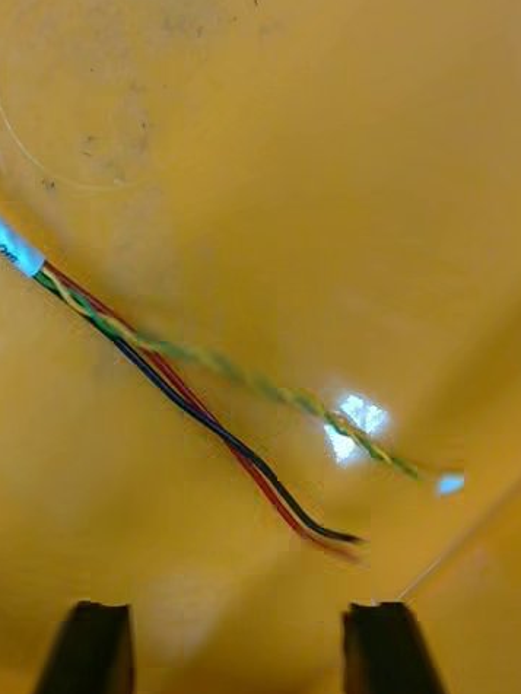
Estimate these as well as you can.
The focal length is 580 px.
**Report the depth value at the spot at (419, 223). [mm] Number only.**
113

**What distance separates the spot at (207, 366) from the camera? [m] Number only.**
0.12

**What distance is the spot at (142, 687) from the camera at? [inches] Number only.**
7

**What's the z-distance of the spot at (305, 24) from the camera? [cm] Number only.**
9

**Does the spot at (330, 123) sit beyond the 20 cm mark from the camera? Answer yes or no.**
No

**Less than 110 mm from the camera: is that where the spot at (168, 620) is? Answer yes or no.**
No

